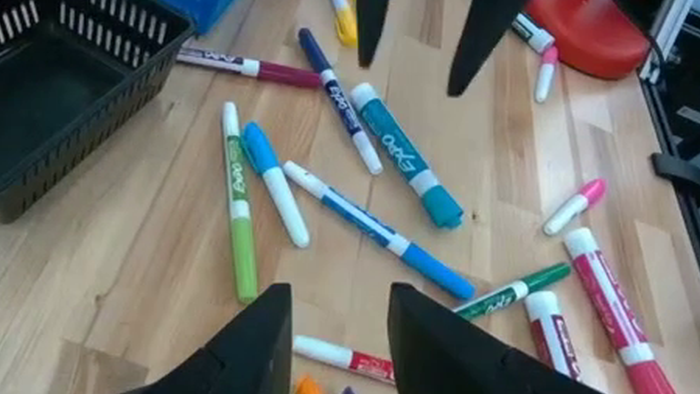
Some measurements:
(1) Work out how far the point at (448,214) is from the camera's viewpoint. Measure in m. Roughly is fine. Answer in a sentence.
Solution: That's 0.33 m.
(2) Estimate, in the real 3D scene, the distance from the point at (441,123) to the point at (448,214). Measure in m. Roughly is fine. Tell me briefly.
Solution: About 0.10 m apart.
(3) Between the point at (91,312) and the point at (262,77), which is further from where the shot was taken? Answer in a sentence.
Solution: I'd go with the point at (262,77).
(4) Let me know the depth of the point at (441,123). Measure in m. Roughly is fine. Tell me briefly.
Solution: About 0.40 m.
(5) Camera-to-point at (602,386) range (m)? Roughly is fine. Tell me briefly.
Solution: Depth: 0.31 m.
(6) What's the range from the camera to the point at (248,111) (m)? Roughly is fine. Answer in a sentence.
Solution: It's about 0.33 m away.
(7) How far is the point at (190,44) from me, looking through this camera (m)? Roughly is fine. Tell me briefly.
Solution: Approximately 0.35 m.
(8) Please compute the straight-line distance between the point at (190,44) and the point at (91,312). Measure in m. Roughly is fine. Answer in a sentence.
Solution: I get 0.21 m.
